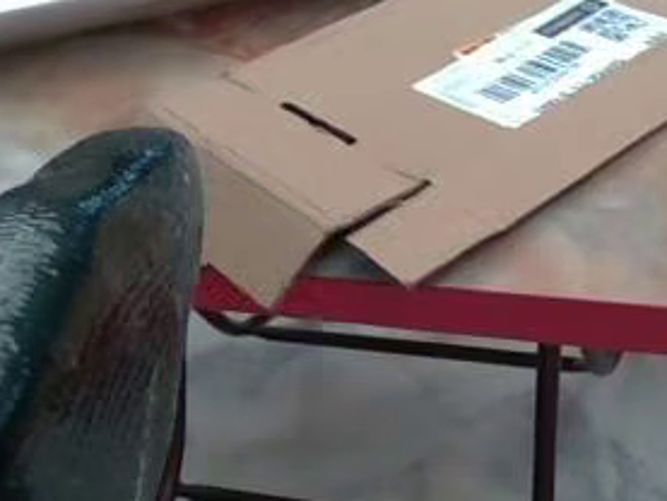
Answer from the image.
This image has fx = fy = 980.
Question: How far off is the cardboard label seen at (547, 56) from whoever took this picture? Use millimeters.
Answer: approx. 331 mm

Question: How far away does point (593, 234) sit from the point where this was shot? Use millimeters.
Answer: approx. 264 mm

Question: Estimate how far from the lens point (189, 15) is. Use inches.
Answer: approx. 17.2 in

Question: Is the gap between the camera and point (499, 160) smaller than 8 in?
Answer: no

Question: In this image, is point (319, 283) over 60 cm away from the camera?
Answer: no

